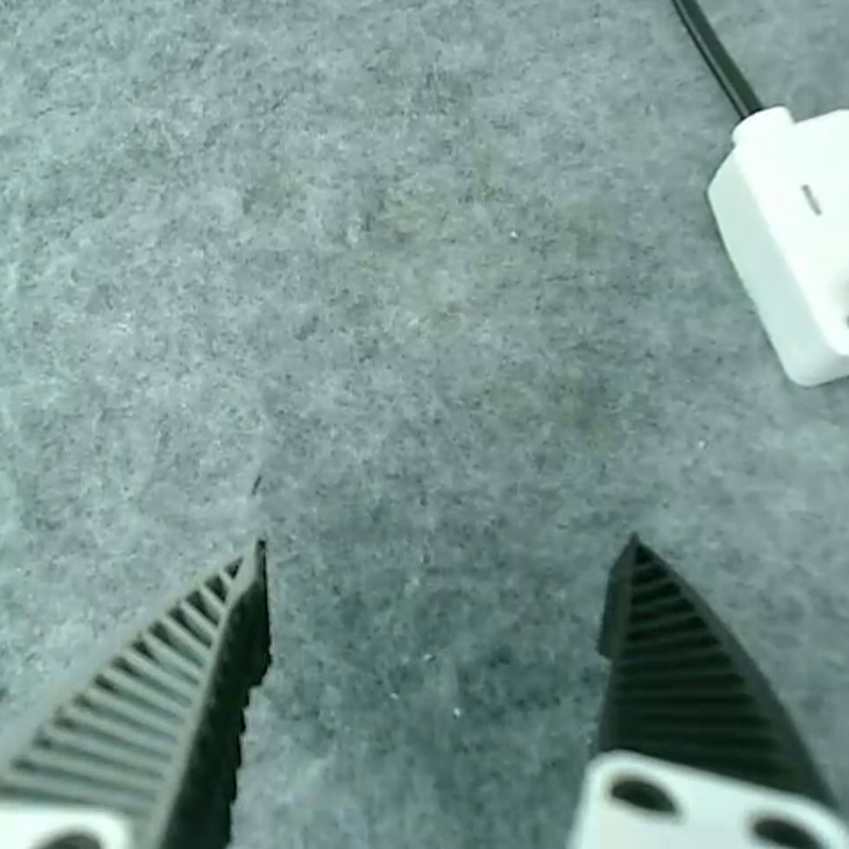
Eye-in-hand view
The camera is 156 mm above the floor.
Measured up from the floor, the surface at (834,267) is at 19 mm.
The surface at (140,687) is 62 mm above the floor.
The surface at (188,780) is 71 mm above the floor.
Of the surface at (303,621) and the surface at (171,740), the surface at (303,621) is lower.
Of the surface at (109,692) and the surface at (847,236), the surface at (109,692) is higher.
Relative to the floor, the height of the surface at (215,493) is 0 mm.
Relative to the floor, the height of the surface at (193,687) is 62 mm.
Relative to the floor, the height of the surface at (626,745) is 71 mm.
